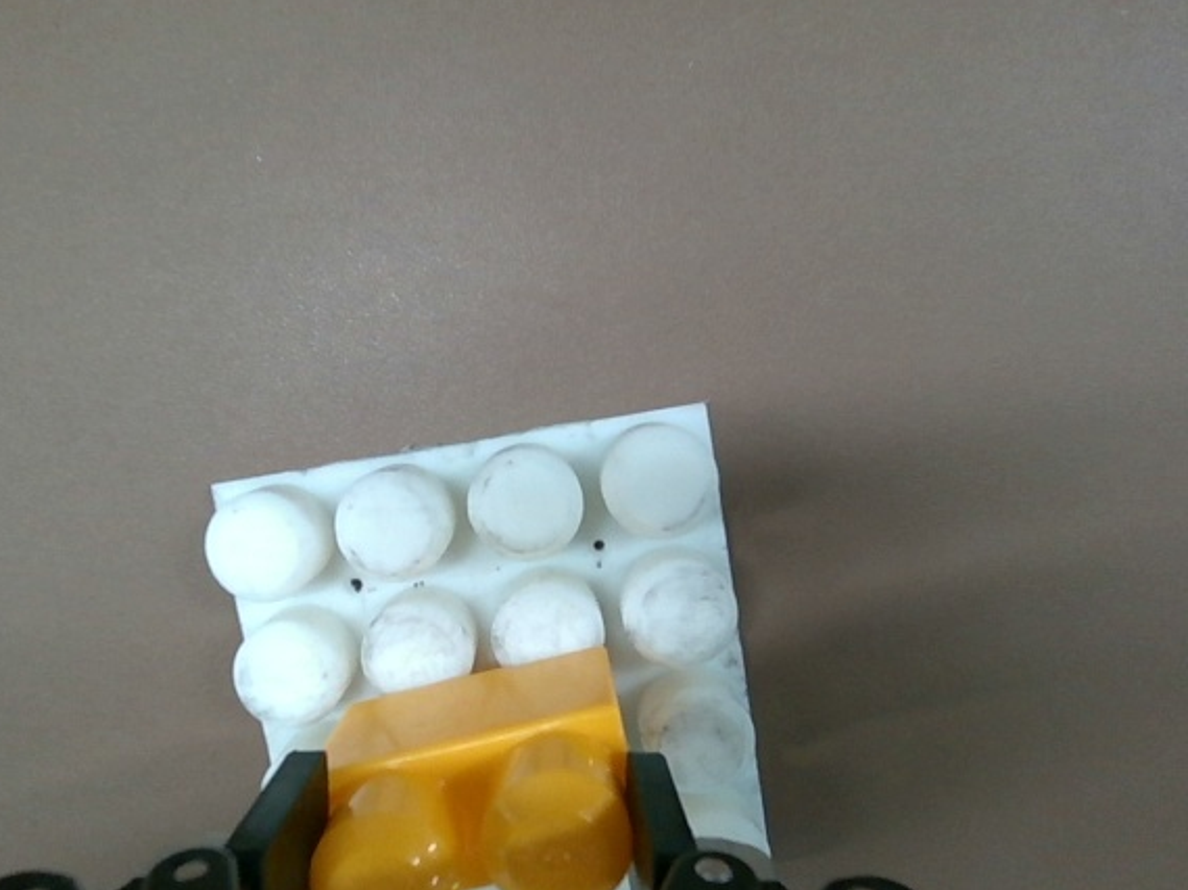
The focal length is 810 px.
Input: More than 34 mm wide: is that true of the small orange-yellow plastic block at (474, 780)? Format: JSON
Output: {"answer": true}
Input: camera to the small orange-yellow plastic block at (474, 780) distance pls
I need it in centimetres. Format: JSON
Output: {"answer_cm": 14.8}
